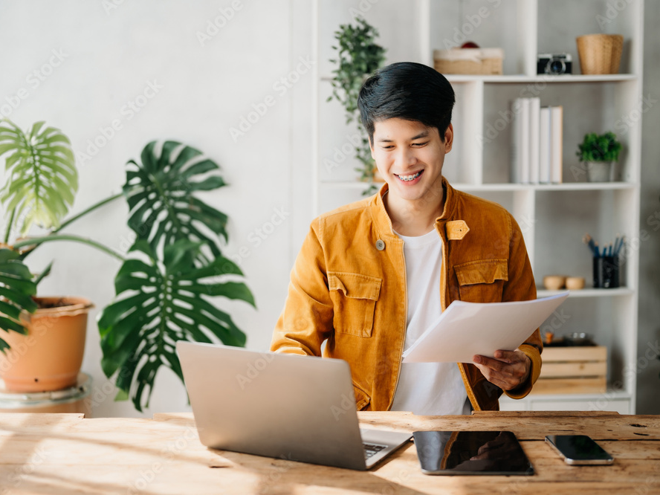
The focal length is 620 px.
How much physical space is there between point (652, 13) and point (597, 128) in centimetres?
61

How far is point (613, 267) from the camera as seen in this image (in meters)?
2.81

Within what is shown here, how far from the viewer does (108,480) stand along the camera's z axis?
101cm

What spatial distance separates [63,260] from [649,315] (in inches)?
112

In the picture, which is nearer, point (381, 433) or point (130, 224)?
point (381, 433)

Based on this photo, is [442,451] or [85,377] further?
[85,377]

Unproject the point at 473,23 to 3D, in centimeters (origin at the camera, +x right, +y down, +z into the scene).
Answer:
(67, -105, 293)

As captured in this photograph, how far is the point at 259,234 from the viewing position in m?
3.00

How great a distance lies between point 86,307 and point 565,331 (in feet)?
7.30

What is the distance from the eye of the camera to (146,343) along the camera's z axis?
2469 mm

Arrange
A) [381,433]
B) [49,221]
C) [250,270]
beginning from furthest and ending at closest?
1. [250,270]
2. [49,221]
3. [381,433]

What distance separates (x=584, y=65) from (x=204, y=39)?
68.2 inches

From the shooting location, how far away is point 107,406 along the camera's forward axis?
2969 mm

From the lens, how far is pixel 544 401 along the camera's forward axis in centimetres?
275

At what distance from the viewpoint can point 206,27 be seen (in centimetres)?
289

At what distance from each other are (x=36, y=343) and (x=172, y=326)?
2.14ft

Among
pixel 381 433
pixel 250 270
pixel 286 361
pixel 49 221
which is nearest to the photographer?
pixel 286 361

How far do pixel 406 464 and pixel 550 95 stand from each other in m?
2.38

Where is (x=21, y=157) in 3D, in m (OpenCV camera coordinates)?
(-1.27, -0.37, 2.52)

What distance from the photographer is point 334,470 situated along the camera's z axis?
1049mm

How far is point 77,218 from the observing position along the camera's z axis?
2.70 meters

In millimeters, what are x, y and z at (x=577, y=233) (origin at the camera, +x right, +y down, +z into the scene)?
(1200, -67, 3040)

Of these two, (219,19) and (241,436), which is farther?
(219,19)
